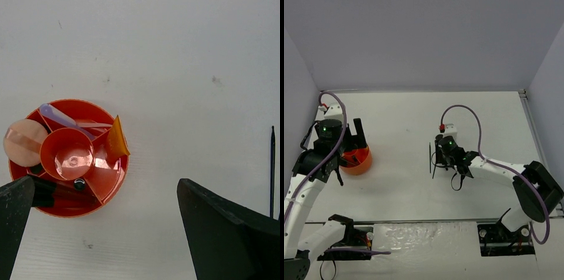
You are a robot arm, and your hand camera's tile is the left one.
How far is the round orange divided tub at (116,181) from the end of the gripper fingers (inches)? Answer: About 6.3 in
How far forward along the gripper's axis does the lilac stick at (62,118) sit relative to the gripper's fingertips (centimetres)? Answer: About 15.5 cm
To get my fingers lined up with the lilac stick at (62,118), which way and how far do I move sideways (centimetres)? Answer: Left: 6.3 cm
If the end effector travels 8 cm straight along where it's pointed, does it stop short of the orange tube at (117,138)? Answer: Yes
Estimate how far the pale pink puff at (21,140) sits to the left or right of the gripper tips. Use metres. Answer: Left: 0.106 m
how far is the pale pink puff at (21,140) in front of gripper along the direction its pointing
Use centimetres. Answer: About 11.5 cm
